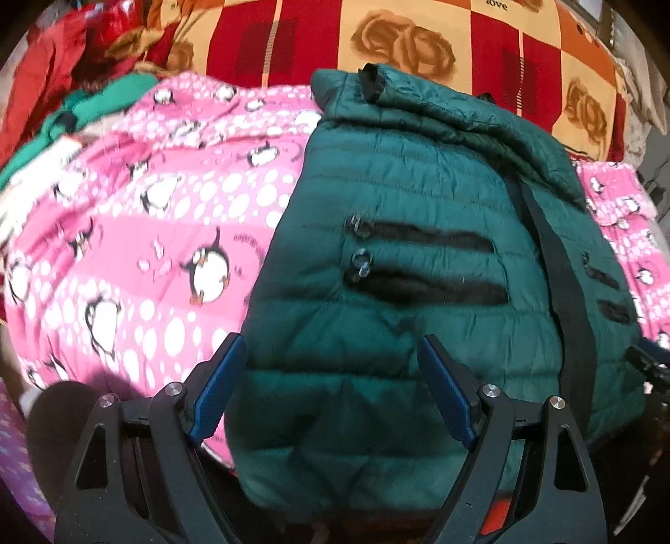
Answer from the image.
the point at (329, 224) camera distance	17 centimetres.
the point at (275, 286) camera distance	14 centimetres.
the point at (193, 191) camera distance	21 centimetres.
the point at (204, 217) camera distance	19 centimetres.
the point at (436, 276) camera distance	15 centimetres.
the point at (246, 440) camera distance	11 centimetres.
